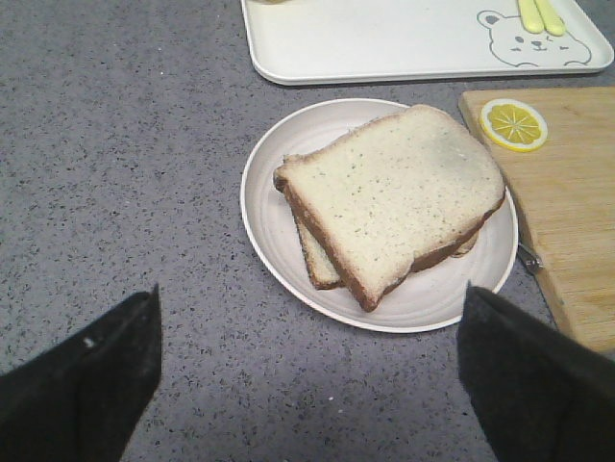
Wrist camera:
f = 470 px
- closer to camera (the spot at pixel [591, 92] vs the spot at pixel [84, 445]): The spot at pixel [84, 445].
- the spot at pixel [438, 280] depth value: 32.9cm.
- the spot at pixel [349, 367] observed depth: 29.3cm.
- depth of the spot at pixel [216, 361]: 28.5cm.
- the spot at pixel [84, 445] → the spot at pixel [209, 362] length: 21.7cm.
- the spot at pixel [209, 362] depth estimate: 28.4cm.
